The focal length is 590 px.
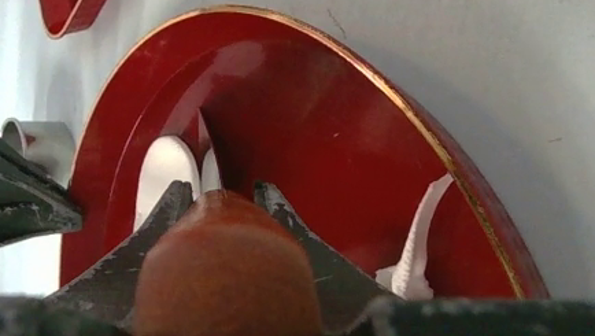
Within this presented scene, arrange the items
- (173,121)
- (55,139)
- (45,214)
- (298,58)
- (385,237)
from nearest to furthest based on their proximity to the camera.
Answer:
(385,237), (298,58), (173,121), (45,214), (55,139)

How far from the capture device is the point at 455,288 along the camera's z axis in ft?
0.595

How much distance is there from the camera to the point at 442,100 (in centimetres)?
18.7

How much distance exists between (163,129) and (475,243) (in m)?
0.178

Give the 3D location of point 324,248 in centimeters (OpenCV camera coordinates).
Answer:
(0.4, 1.4, 10.3)

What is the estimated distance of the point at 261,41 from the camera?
0.240 metres

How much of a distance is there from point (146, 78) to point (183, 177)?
57 millimetres

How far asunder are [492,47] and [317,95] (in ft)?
0.222

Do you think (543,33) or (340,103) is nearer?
(543,33)

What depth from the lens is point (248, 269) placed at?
65mm

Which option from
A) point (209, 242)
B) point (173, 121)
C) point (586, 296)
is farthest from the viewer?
point (173, 121)

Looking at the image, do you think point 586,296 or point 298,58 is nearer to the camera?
point 586,296

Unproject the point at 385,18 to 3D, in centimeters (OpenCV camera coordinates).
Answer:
(2.9, -5.0, 20.0)

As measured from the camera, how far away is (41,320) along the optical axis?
1.29 inches

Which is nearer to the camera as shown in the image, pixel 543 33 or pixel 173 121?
pixel 543 33

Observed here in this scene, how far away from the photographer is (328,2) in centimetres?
21.8

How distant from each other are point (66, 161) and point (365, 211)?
259mm

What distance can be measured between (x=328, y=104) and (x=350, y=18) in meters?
0.032

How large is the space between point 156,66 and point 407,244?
0.166m

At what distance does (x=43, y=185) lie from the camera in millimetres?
312

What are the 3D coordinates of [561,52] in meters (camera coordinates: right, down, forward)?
(0.068, -0.030, 0.160)

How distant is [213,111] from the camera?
26.8cm

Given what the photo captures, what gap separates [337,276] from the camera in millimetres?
90
